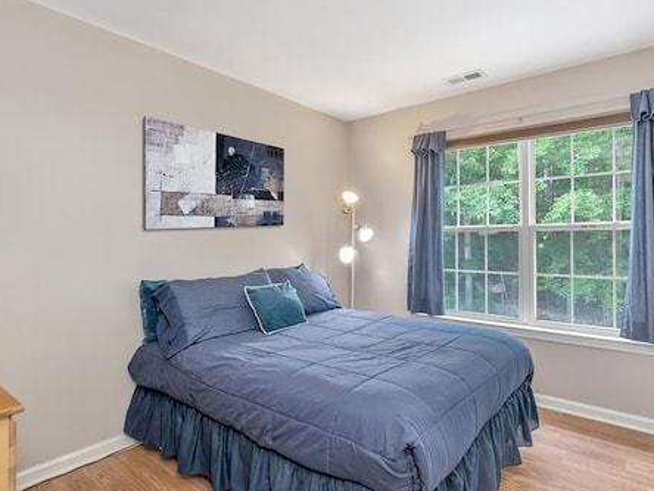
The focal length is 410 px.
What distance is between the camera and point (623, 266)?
8.62 feet

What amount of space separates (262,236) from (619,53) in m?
2.95

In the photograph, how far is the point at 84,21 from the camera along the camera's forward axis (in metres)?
2.43

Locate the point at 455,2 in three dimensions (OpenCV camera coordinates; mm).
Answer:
(692, -1299, 2049)

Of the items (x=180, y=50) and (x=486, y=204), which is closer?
(x=180, y=50)

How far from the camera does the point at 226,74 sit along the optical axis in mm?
3117

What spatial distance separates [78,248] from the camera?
246cm

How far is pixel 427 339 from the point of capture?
2294 millimetres

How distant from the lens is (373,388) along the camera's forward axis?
1.64 metres

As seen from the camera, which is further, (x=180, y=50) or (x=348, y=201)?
(x=348, y=201)

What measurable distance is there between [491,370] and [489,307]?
4.84ft

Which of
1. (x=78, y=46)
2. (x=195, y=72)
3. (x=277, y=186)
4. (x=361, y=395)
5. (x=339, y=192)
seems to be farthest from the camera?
(x=339, y=192)

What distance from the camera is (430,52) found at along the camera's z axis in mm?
2642

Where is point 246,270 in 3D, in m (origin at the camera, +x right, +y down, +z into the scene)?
(-0.62, 0.19, 3.36)

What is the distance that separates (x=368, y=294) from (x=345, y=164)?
1.37 meters

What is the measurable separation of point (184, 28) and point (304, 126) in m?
1.48

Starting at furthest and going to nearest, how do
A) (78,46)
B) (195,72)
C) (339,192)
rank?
1. (339,192)
2. (195,72)
3. (78,46)

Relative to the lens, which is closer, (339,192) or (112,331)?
(112,331)

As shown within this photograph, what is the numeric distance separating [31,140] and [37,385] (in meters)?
1.28

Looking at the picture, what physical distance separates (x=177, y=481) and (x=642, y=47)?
12.5 ft

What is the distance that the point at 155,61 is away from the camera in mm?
2738

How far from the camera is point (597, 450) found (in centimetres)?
233

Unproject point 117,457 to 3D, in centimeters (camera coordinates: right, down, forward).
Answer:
(-119, 122, 256)
